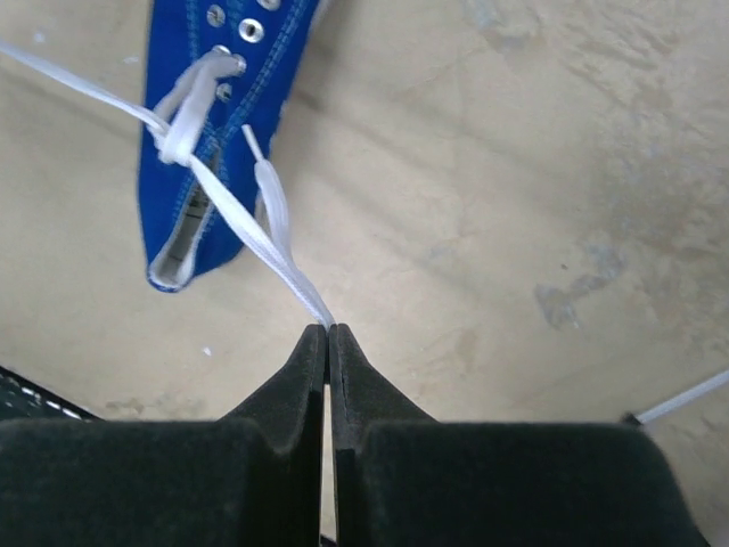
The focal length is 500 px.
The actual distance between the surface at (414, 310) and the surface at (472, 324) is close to 4 cm.
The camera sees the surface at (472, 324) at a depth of 32 cm.
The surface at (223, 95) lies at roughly 22 cm from the camera.
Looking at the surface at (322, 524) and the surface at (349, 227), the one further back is the surface at (349, 227).
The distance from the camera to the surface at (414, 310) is 32 cm.
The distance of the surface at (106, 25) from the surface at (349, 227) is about 18 cm.
